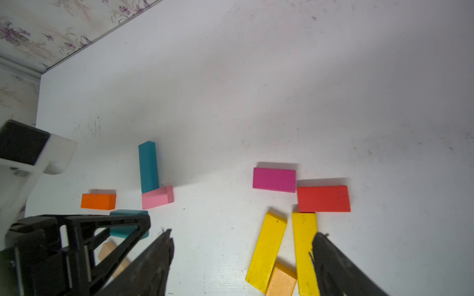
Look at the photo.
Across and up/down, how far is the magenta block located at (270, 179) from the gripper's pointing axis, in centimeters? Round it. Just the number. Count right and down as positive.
4, 5

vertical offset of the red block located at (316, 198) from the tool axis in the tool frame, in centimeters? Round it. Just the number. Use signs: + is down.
6

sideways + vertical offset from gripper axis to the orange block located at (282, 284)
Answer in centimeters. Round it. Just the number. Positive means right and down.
5, 15

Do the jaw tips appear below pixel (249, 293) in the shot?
no

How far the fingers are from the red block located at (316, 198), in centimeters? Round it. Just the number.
16

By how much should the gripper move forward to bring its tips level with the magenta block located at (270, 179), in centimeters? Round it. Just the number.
13

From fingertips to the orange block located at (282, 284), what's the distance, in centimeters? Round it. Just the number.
17

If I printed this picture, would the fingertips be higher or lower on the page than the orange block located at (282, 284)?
higher

